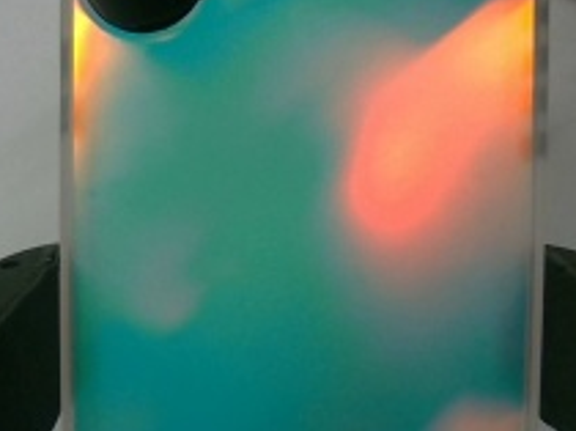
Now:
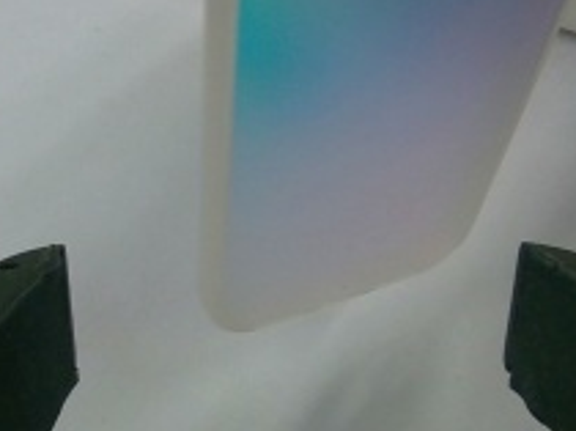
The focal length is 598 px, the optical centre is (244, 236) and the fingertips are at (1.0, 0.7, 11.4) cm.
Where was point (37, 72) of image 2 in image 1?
[36, 33]
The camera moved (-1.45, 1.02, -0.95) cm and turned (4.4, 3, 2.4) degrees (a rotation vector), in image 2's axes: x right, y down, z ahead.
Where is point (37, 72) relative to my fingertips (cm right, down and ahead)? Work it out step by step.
Match in image 1: (36, 33)
Lens distortion: small
Corrected for the turn = (36, 33) rotated by (-4.4, -3, -2.4) degrees = (-2, 89)
Shift in x = -2 − 37 = -39 px
Pixels from centre = -2 − 244 = -246 px
Depth = (focal length × move right − pixels from centre × move ahead) / shift = (598 × (-1.45) − (-246) × (-0.95)) / (-39) = (-867.1 − 233.7) / (-39) = -1100.8 / (-39) = 28.2 cm
Right of the camera = (x − centre x) × depth / focal length = (37 − 244) × 28.2 / 598 = -9.8 cm
Down from the camera = (y − centre y) × depth / focal length = (72 − 236) × 28.2 / 598 = -7.7 cm
From the fingertips = (right, down, depth) − fingertips = (-9.8, -7.7, 28.2) − (1.0, 0.7, 11.4) = (-10.8, -8.4, 16.8) cm
If I closed now, would that point be between the fingertips? no
